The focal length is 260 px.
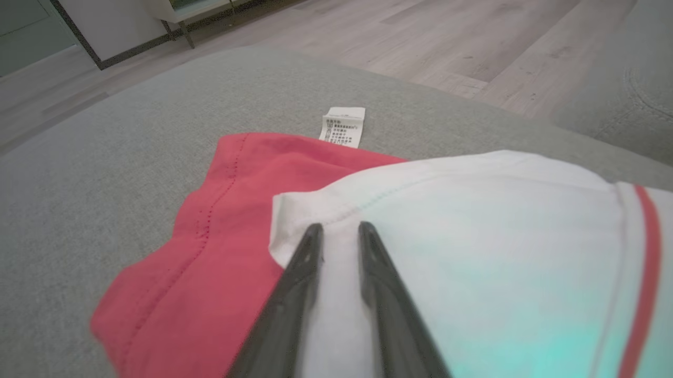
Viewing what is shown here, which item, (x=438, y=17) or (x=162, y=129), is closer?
(x=162, y=129)

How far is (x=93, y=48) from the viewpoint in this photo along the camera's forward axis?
1.40 metres

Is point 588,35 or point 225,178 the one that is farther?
point 588,35

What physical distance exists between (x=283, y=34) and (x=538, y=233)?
1665mm

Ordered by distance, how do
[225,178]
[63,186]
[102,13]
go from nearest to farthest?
[225,178], [63,186], [102,13]

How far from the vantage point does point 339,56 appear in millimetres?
1133

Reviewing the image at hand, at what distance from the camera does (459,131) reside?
15.6 centimetres

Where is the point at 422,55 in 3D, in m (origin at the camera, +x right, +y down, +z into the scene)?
(0.352, -0.636, 1.049)

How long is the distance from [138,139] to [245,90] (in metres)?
0.09

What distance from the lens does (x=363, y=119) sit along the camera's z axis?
0.17 metres

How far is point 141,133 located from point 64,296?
137 mm

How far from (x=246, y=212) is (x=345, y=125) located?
3.40 inches

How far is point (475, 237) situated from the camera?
104 millimetres

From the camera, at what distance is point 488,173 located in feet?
0.40

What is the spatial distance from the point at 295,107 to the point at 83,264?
0.519 feet

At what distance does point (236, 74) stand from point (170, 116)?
79 millimetres

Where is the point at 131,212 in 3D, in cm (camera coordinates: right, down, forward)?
(-11.5, 0.1, 14.3)

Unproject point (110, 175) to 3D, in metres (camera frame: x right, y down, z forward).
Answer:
(-0.154, -0.024, 0.171)

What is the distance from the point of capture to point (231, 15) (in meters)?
1.78

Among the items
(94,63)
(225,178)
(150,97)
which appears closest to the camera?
(225,178)

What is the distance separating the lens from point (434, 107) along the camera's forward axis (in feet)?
0.58

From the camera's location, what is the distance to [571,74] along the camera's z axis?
33.23 inches

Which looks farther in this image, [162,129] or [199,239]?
[162,129]
